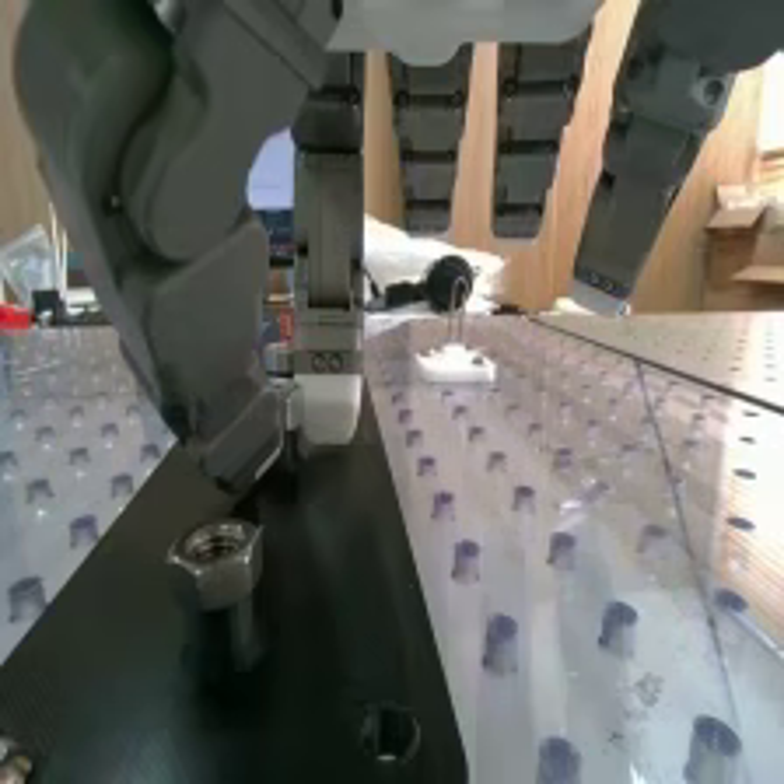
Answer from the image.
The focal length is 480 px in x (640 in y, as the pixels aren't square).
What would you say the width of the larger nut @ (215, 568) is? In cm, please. around 1.3 cm
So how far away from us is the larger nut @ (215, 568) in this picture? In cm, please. around 7.0 cm
